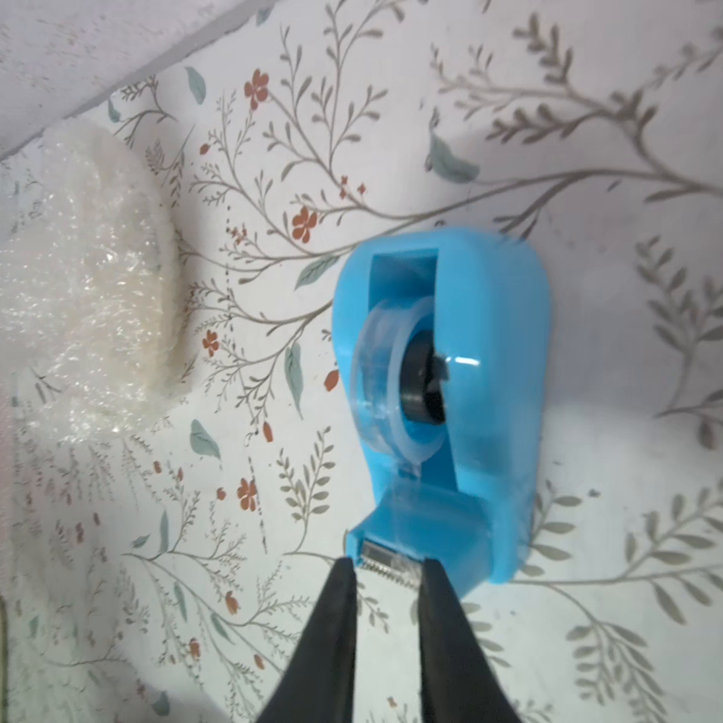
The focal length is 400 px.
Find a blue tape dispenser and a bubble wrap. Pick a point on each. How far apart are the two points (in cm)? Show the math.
Blue tape dispenser: at (441, 322), depth ~ 10.1 cm
Bubble wrap: at (76, 305), depth ~ 22.3 cm
Gap across the image ~ 18.6 cm
Depth gap = 22.3 - 10.1 = 12.2 cm
Straight-line distance = sqrt(gap across the image**2 + depth gap**2) = sqrt(18.6**2 + 12.2**2) = 22.2 cm
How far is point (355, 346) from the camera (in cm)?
11.8
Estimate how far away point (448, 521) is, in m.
0.117
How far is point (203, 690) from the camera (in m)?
0.241
